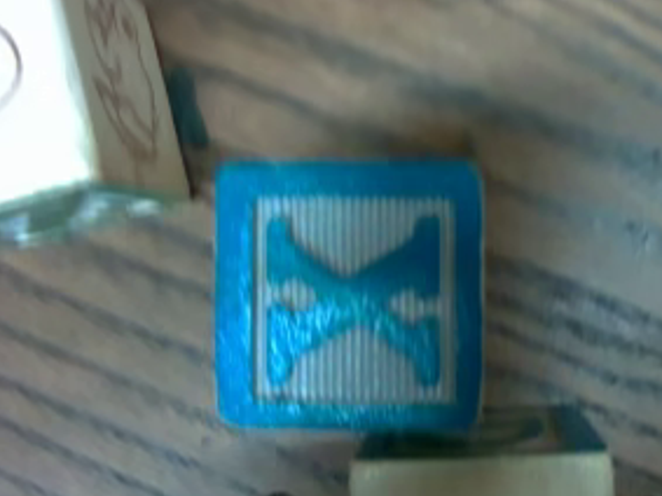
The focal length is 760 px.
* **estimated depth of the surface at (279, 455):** 11.6 centimetres.
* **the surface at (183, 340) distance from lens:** 11.9 centimetres.
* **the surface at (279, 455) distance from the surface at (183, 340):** 2.3 centimetres.
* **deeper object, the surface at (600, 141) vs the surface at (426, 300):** The surface at (600, 141).
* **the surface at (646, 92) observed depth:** 10.8 centimetres.
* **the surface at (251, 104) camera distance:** 11.8 centimetres.
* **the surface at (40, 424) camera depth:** 12.3 centimetres.
